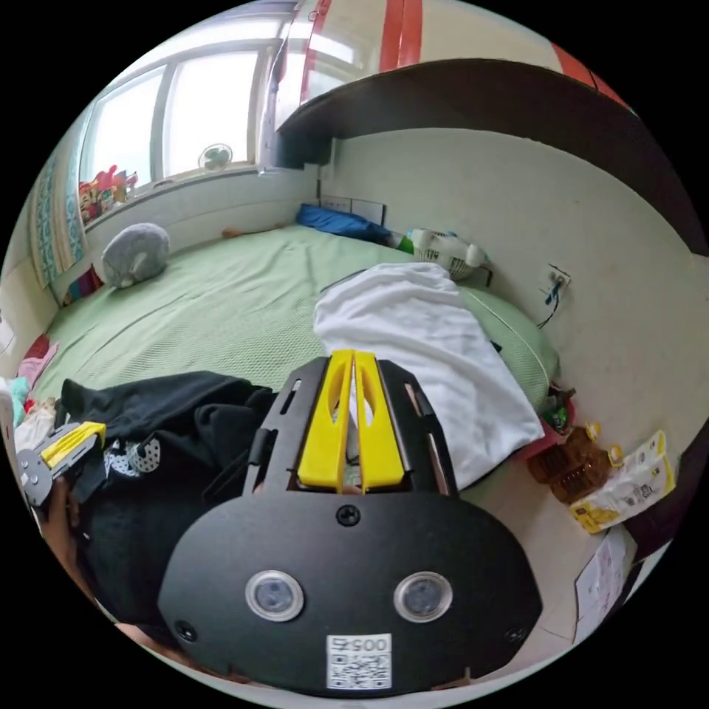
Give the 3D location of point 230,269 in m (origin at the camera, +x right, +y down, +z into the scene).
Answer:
(-0.422, -0.298, 0.579)

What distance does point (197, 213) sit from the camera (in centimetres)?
79.2

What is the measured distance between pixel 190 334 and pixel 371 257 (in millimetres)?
601

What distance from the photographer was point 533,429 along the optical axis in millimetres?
209

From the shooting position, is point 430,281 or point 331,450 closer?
point 331,450

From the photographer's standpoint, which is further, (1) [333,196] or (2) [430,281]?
(1) [333,196]

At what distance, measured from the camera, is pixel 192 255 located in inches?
29.72

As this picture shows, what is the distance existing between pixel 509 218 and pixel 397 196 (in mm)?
521

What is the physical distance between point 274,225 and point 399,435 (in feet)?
4.795

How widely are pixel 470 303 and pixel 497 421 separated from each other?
375 millimetres

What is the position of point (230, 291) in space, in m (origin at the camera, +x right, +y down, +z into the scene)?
(-0.326, -0.175, 0.459)

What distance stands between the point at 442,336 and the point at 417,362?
0.063 metres

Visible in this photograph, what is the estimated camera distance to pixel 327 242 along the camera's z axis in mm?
788

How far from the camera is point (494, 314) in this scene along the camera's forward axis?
472mm

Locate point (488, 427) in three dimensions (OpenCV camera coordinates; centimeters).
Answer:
(15.8, 8.2, 21.0)

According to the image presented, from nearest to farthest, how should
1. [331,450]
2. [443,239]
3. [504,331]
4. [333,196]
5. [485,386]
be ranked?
[331,450] < [485,386] < [504,331] < [443,239] < [333,196]

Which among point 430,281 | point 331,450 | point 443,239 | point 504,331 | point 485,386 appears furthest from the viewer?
point 443,239

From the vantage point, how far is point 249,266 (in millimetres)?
586

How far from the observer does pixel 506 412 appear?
21.9 cm

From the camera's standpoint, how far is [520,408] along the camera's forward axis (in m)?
0.220

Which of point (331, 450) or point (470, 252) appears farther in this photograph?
point (470, 252)

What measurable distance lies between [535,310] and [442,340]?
59.7 centimetres

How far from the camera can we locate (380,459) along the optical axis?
64mm
